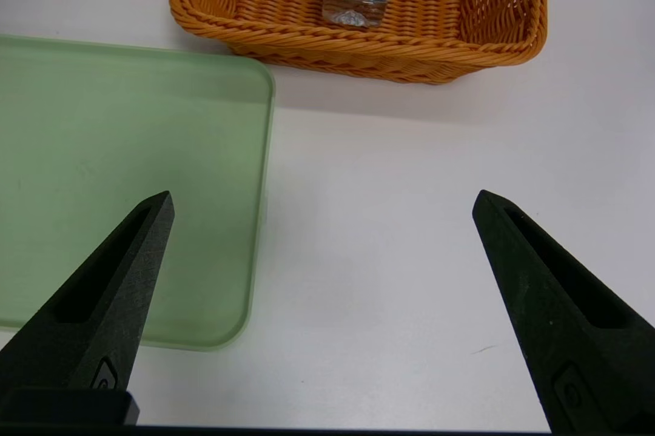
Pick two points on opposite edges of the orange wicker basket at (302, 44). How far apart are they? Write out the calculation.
Real size ≈ 24.5 cm
Edge pixels: (224, 41), (544, 41)
Apparent size = 544 − 224 = 320 px
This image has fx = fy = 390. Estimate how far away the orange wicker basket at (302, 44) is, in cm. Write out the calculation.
Distance from the camera = focal length × real size / apparent size = 390 × 24.5 / 320 = 29.9 cm
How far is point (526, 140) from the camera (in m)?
0.376
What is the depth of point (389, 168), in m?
0.365
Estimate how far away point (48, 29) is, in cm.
39.1
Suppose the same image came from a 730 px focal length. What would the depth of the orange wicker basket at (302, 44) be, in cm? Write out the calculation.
Distance from the camera = focal length × real size / apparent size = 730 × 24.5 / 320 = 55.9 cm
